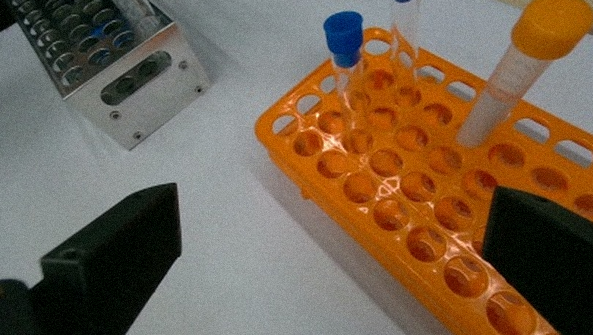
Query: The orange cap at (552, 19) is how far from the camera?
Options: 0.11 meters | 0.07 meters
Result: 0.11 meters
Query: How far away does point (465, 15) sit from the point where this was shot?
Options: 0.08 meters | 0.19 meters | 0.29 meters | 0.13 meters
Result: 0.29 meters
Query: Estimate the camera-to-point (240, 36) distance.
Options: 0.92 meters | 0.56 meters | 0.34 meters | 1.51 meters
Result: 0.34 meters
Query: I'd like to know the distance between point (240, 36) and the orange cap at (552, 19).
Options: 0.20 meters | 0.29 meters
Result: 0.29 meters
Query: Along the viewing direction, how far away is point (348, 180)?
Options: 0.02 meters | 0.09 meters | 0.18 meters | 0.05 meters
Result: 0.18 meters
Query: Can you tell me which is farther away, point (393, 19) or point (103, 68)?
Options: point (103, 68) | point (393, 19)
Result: point (103, 68)
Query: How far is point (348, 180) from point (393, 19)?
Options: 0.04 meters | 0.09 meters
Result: 0.09 meters
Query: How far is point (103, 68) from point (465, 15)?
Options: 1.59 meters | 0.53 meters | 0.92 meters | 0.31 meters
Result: 0.31 meters
